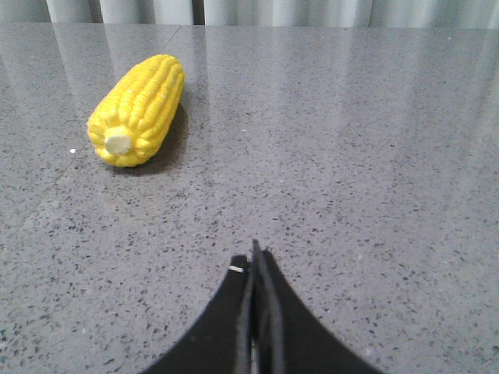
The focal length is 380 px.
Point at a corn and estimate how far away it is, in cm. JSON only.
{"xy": [129, 124], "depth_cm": 24.2}
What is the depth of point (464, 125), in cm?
32.8
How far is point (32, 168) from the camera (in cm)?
26.7
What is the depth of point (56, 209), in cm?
23.0
